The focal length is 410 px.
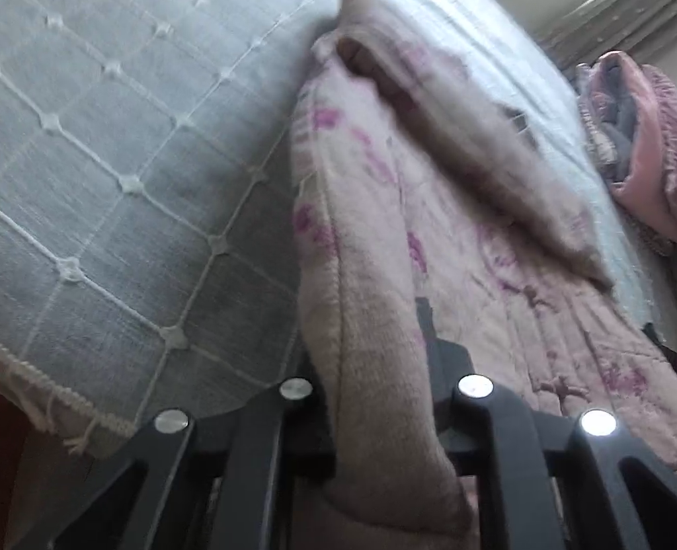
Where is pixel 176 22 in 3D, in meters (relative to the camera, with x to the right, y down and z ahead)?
(-0.160, -0.226, 0.305)

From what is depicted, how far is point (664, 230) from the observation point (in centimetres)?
108.6

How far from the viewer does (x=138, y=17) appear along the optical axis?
0.906ft

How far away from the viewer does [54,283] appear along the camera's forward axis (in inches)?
7.46

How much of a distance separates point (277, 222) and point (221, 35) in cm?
20.9

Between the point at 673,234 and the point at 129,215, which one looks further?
the point at 673,234

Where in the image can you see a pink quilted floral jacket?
[465, 268]

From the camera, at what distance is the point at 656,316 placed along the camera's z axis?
890mm

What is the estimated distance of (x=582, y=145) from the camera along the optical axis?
111.5 cm

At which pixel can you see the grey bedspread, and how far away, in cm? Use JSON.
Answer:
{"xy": [67, 70], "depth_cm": 22.3}

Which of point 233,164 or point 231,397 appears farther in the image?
point 233,164

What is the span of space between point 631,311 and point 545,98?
2.341 ft

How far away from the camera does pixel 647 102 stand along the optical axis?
1.00 meters

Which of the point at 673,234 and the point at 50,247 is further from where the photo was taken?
the point at 673,234

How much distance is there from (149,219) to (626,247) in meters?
1.18

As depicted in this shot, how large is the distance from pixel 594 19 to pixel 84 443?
292.4 cm

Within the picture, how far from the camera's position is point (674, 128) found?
967mm

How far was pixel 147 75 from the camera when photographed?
10.68 inches

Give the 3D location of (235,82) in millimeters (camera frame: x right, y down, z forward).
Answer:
(-97, -168, 327)
